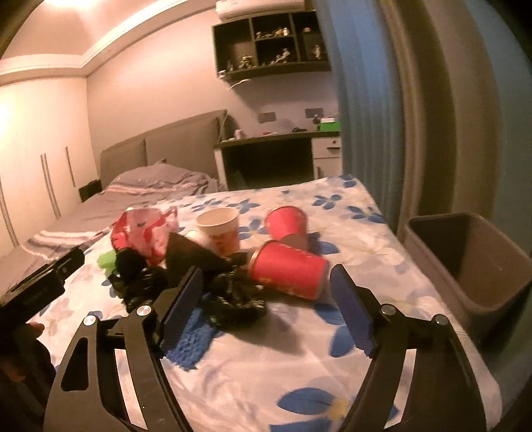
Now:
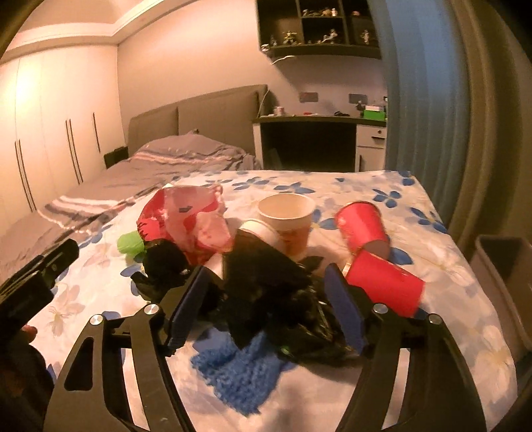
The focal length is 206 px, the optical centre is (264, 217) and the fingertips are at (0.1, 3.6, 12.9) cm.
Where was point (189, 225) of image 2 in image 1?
[147, 238]
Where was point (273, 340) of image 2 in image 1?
[206, 314]
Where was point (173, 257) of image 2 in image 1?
[136, 259]
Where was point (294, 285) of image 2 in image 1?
[216, 271]
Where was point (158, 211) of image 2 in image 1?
[123, 227]
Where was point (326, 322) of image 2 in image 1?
[239, 295]
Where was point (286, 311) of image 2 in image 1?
[213, 292]
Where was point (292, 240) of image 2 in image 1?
[223, 242]
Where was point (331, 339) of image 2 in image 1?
[242, 307]
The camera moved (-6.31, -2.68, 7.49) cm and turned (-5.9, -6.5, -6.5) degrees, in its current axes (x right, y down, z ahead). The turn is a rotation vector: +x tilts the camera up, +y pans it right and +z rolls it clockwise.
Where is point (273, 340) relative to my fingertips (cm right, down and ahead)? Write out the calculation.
In image 1: (206, 314)
Lens distortion: too large to triangulate
Depth ≈ 16.3 cm
Right of the camera ≈ 0.7 cm
Down from the camera ≈ 11.3 cm
Offset = (right, down, depth) - fingertips = (0.7, 11.3, 16.3) - (0.1, 3.6, 12.9) = (0.6, 7.7, 3.4) cm
Between the fingers? no
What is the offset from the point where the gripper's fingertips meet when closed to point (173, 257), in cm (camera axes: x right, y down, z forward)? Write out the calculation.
In image 1: (136, 259)
Lens distortion: too large to triangulate
Depth ≈ 19.5 cm
Right of the camera ≈ -9.5 cm
Down from the camera ≈ 4.1 cm
Offset = (right, down, depth) - fingertips = (-9.5, 4.1, 19.5) - (0.1, 3.6, 12.9) = (-9.6, 0.5, 6.6) cm
Between the fingers? no
